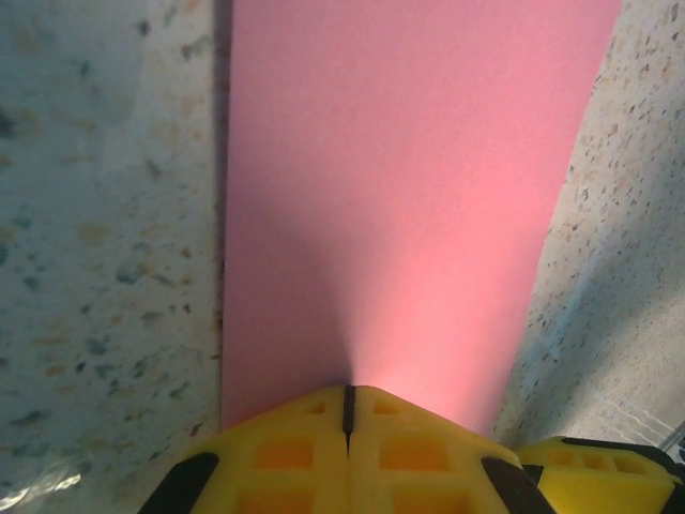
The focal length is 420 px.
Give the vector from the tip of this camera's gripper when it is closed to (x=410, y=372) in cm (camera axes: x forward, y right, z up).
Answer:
(1.2, 1.6, 0.5)

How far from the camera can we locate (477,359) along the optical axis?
123 mm

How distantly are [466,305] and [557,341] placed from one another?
2.81 inches

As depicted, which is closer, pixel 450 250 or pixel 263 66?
pixel 263 66

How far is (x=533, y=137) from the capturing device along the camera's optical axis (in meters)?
0.097

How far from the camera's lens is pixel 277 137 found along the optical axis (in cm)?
6.1

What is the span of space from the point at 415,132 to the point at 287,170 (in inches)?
1.05

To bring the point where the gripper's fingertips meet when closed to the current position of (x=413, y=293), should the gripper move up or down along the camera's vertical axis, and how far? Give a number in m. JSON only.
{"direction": "up", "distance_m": 0.026}

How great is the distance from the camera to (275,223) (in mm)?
66

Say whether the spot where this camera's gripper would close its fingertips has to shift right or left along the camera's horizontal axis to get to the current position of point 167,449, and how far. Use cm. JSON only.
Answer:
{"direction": "left", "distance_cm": 3.1}

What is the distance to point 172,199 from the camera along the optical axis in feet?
0.182

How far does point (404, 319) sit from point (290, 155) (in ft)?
0.160

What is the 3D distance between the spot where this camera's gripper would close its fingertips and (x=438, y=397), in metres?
0.037

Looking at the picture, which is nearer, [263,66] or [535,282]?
[263,66]

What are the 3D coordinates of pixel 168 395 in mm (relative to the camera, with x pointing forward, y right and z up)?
(67, -28, -22)

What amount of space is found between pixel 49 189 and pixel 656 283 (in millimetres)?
248

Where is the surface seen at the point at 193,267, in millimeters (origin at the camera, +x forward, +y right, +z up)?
(61, -22, -2)

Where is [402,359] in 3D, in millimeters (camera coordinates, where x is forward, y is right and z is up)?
(101, 15, -25)

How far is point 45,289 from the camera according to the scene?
0.051 meters

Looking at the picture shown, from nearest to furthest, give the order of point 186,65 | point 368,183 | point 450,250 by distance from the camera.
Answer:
point 186,65
point 368,183
point 450,250

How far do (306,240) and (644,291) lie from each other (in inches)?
7.85

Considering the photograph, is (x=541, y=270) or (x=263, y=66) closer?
(x=263, y=66)

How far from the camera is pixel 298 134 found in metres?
0.062

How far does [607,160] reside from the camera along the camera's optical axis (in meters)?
0.123

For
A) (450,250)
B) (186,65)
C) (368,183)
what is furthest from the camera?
(450,250)

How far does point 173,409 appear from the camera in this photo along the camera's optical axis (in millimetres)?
68

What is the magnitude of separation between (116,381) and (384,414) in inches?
1.79
